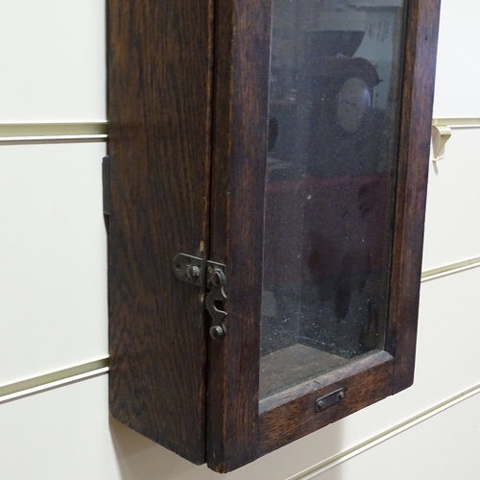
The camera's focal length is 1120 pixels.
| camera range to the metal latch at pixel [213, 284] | 71.7 cm |
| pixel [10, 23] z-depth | 73.6 cm |
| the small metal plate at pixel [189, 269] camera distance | 72.7 cm |
